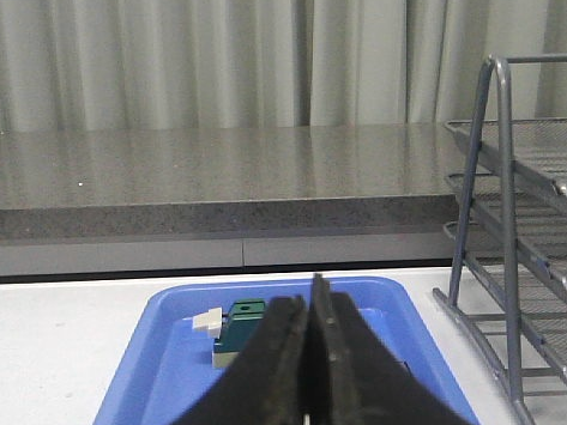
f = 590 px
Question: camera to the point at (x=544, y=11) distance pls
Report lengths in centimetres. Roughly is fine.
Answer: 123 centimetres

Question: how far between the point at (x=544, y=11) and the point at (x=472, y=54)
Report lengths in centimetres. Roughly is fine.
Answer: 17 centimetres

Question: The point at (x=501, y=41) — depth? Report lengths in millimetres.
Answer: 1267 millimetres

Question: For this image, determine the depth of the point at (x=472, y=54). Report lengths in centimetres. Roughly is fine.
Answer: 129 centimetres

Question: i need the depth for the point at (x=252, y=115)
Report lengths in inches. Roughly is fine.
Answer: 53 inches

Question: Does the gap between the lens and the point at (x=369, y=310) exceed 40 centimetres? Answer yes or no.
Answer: yes

